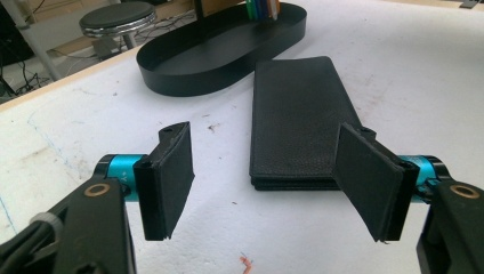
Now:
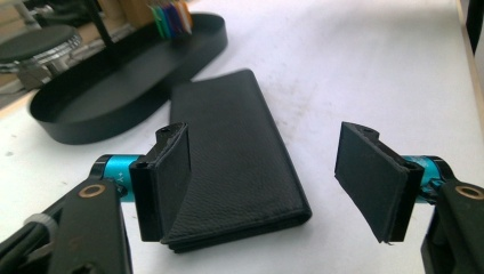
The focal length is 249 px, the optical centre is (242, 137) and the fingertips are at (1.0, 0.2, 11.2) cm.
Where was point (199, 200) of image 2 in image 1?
[282, 152]
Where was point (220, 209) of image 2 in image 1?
[301, 161]
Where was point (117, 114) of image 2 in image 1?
[201, 77]
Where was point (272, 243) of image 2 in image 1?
[341, 199]
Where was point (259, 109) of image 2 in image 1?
[337, 93]
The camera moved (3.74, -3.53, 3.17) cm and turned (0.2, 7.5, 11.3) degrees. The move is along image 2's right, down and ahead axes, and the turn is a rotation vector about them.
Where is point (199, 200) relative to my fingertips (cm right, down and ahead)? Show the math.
Match in image 1: (282, 152)
Lens distortion: small
With the camera's turn undone = (282, 152) rotated by (-0.2, -7.5, -11.3) degrees = (251, 148)
Parallax in x = 251 - 199 = 52 px
Pixels from centre = 251 - 242 = 9 px
Depth = (focal length * move right - pixels from centre * move ahead) / parallax = (249 * 3.74 - 9 * 3.17) / 52 = (931.26 - 28.53) / 52 = 902.73 / 52 = 17.4 cm
Right of the camera = (x - centre x) * depth / focal length = (199 - 242) * 17.4 / 249 = -3.0 cm
Down from the camera = (y - centre y) * depth / focal length = (200 - 137) * 17.4 / 249 = 4.4 cm
Offset = (right, down, depth) - fingertips = (-3.0, 4.4, 17.4) - (1.0, 0.2, 11.2) = (-4.0, 4.2, 6.2) cm
If I closed now, would that point be between the fingertips? no
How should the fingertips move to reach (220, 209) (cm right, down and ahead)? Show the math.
Match in image 1: (301, 161)
Lens distortion: small
With the camera's turn undone = (301, 161) rotated by (-0.2, -7.5, -11.3) degrees = (271, 153)
Parallax in y = 153 - 209 = -56 px
Pixels from centre = 153 - 137 = 16 px
Depth = (focal length * move down - pixels from centre * move ahead) / parallax = (249 * (-3.53) - 16 * 3.17) / (-56) = (-878.97 - 50.72) / (-56) = -929.69 / (-56) = 16.6 cm
Right of the camera = (x - centre x) * depth / focal length = (220 - 242) * 16.6 / 249 = -1.5 cm
Down from the camera = (y - centre y) * depth / focal length = (209 - 137) * 16.6 / 249 = 4.8 cm
Offset = (right, down, depth) - fingertips = (-1.5, 4.8, 16.6) - (1.0, 0.2, 11.2) = (-2.5, 4.6, 5.4) cm
If I closed now, would that point be between the fingertips? no
